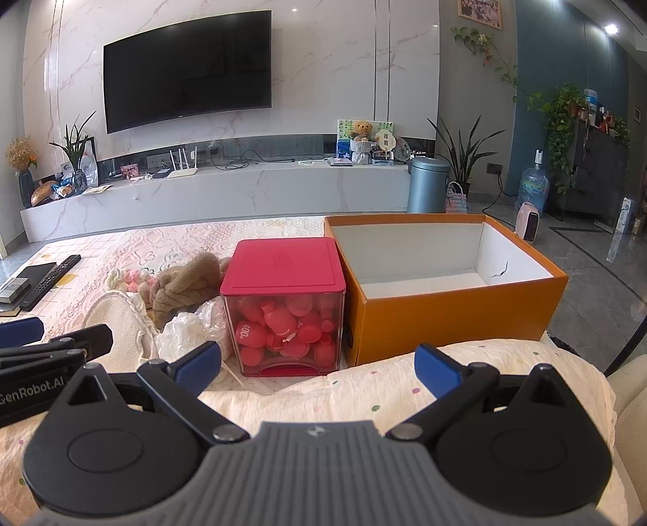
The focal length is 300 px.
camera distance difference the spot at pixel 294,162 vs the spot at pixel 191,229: 122 centimetres
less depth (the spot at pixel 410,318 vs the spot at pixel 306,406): the spot at pixel 306,406
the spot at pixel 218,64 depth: 151 centimetres
